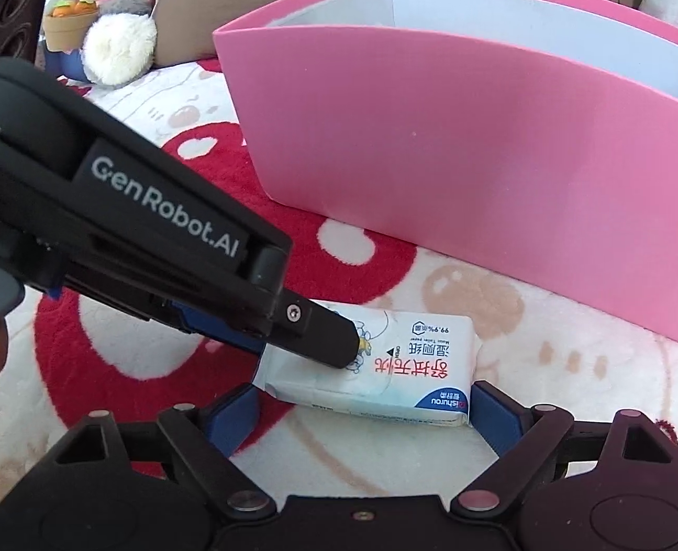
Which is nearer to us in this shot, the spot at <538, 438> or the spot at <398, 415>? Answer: spot at <538, 438>
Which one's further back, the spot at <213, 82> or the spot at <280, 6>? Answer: spot at <213, 82>
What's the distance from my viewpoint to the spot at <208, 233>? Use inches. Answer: 2.8
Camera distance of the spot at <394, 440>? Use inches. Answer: 5.3
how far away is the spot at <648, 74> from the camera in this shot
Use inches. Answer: 7.8
